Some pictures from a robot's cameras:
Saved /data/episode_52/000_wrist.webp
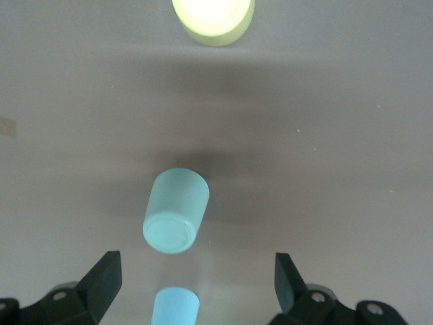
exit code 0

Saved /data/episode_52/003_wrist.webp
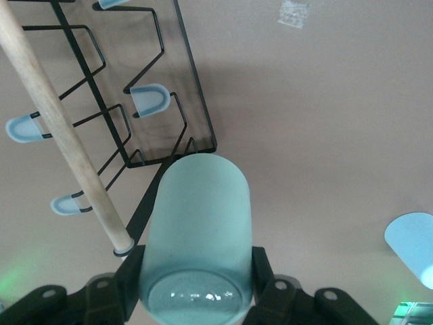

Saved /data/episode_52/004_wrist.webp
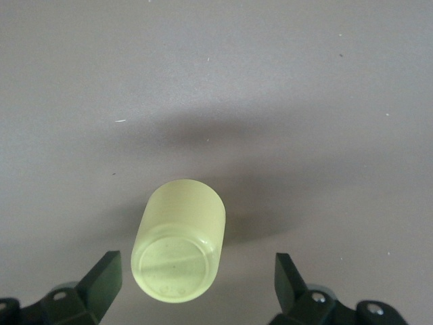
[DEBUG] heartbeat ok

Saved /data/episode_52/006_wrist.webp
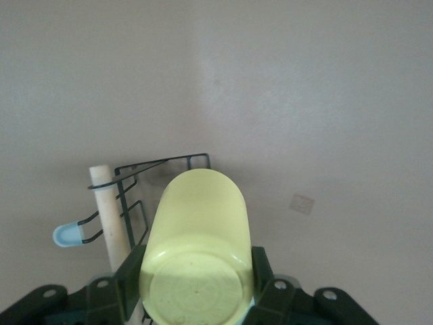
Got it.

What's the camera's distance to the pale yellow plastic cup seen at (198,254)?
12.4cm
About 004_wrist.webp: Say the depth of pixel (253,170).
24.2cm
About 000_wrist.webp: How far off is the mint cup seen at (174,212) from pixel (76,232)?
20.3cm
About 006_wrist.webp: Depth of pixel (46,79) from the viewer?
35.8cm
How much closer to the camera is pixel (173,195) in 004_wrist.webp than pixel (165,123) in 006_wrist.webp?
15.0cm
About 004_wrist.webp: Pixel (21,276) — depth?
25.1cm
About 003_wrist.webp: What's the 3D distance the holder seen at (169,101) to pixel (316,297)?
13.9cm
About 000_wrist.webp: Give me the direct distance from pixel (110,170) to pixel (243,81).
19.8cm
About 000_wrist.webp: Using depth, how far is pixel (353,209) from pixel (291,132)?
14.4cm
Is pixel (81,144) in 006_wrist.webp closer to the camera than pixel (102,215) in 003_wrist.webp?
no
